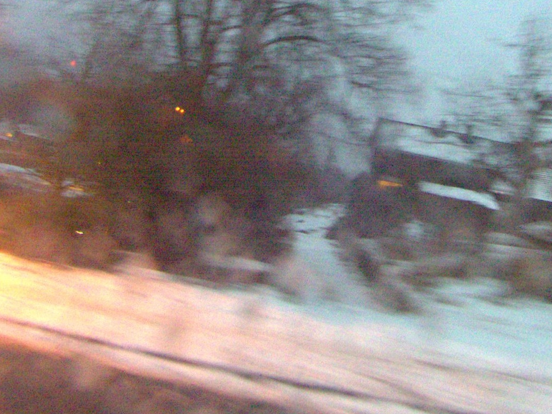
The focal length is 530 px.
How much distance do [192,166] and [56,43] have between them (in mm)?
8346

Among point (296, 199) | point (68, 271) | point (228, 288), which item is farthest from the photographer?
point (296, 199)

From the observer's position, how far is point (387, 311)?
9230 millimetres

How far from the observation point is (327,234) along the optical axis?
4157cm

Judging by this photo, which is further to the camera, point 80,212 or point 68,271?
point 80,212

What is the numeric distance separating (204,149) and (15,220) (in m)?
3.99

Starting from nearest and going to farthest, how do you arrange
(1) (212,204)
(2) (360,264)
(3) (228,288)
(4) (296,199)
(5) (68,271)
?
(3) (228,288) → (5) (68,271) → (1) (212,204) → (4) (296,199) → (2) (360,264)

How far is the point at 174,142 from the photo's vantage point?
7.68 metres

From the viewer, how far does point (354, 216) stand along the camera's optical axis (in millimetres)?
26670

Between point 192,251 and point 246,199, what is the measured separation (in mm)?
1082

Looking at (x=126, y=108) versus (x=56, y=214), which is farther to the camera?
(x=56, y=214)

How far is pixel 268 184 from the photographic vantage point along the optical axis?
857 centimetres

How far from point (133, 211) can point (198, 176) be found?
111 centimetres

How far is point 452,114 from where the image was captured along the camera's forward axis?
613 inches

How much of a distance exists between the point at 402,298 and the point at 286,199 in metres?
2.70

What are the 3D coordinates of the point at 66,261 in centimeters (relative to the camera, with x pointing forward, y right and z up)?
(834, -316, -80)

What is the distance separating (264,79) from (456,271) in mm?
4686

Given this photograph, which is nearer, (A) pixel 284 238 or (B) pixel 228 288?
(B) pixel 228 288

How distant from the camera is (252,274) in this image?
24.1 ft

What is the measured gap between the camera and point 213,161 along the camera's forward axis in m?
7.79

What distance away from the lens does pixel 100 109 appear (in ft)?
25.9

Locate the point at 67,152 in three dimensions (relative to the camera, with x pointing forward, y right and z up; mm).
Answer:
(8202, -3088, 784)

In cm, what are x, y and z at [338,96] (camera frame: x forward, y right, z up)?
(1521, 183, 310)
